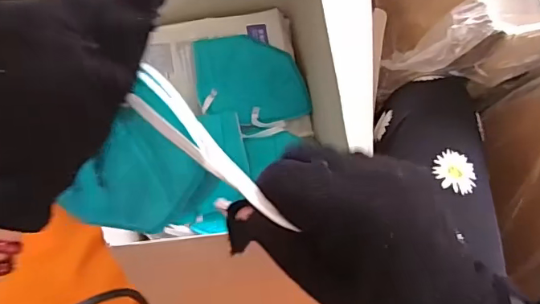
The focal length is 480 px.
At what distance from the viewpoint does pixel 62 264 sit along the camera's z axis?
0.440 meters

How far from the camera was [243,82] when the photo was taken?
516 mm

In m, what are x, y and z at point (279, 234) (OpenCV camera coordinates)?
(0.004, 0.038, 0.221)

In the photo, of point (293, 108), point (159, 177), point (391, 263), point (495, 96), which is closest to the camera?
point (391, 263)

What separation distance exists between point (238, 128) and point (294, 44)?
0.139 metres

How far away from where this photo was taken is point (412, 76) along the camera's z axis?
0.552 m

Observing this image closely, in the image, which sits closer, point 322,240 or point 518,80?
point 322,240

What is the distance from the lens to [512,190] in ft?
1.795

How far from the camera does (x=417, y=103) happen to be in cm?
50.7

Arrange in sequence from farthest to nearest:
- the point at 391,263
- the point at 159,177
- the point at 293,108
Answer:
the point at 293,108 → the point at 159,177 → the point at 391,263

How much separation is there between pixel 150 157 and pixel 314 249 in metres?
0.103

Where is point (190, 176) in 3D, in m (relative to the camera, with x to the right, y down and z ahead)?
(-0.041, 0.013, 0.246)

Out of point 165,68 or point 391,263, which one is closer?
point 391,263

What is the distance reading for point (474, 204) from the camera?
458 mm

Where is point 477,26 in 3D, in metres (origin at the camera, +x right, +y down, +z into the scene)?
(0.208, -0.126, 0.479)

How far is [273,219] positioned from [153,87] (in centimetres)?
9.5

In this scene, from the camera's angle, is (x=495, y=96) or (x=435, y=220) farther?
(x=495, y=96)

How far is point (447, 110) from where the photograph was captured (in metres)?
0.503

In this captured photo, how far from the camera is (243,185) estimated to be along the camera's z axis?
0.735 ft

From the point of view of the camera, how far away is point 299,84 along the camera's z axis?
0.518 meters

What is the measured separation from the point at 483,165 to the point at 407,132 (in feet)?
0.267

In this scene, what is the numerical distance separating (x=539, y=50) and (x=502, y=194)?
6.58 inches

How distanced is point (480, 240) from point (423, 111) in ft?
0.458
